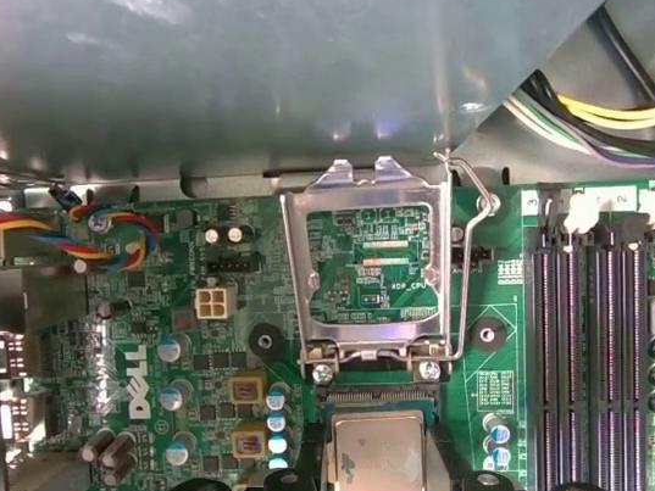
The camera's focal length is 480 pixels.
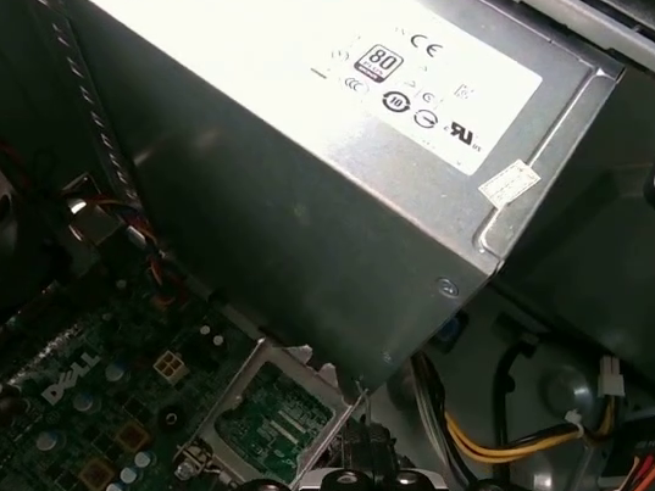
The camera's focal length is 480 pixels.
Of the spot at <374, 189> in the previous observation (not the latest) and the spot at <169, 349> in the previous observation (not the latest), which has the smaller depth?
spot at <374, 189> in the previous observation (not the latest)

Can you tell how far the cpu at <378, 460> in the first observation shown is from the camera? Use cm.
15.4

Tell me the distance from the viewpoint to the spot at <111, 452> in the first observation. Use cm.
15.8

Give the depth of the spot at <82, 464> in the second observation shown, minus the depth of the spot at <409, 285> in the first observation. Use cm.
3.5

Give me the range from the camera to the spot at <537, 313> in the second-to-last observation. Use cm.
15.2

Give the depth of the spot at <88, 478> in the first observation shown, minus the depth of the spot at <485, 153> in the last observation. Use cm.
5.6

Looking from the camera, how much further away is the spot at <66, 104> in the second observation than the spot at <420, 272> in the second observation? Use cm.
6.4

